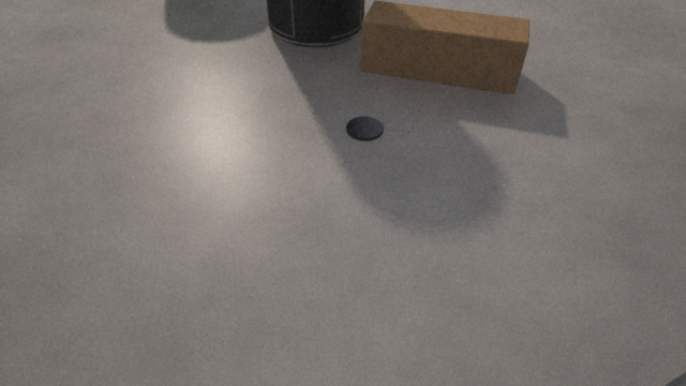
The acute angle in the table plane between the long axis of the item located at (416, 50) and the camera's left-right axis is 16 deg.
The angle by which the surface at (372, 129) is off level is 0 deg.
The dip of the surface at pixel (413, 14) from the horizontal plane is 0 deg.
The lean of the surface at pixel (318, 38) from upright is 0 deg.
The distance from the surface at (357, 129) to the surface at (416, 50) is 2.6 in.
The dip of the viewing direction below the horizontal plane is 44 deg.
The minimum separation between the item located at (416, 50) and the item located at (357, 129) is 1.9 in.
